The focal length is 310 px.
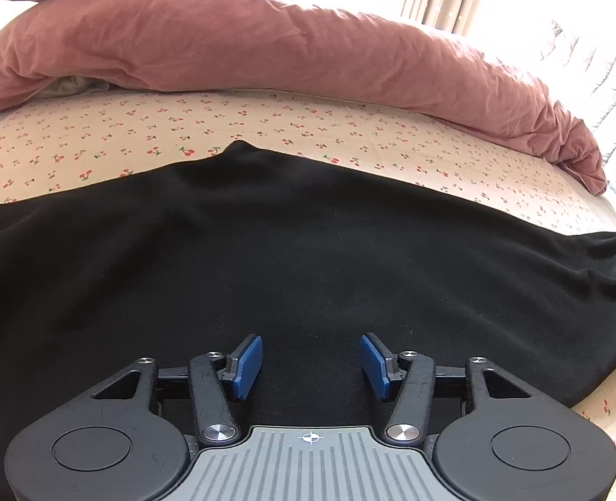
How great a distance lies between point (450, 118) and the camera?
550 mm

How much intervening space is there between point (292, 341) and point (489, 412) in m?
0.115

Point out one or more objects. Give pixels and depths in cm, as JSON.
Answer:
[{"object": "cherry-print sheet", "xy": [270, 117], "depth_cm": 39.3}, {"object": "rolled pink duvet", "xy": [270, 45], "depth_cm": 38.0}]

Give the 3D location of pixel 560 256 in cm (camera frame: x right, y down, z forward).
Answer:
(31.3, 0.3, 29.7)

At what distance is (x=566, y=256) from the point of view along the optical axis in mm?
302

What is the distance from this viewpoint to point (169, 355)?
0.470 ft

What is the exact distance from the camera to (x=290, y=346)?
15.9cm

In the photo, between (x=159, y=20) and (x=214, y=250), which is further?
(x=159, y=20)

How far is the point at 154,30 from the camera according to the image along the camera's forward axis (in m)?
0.329

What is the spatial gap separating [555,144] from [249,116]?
786 mm

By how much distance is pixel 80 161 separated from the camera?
0.257 metres

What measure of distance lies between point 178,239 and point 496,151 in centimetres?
65.0

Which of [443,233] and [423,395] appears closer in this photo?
[423,395]

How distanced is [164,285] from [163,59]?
0.376 metres

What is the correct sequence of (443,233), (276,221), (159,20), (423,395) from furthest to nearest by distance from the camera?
(159,20)
(443,233)
(276,221)
(423,395)

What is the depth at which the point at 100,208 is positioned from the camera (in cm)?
18.5

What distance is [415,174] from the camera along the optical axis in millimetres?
362

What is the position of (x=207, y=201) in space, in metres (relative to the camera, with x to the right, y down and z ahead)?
(-0.074, -0.036, 0.221)
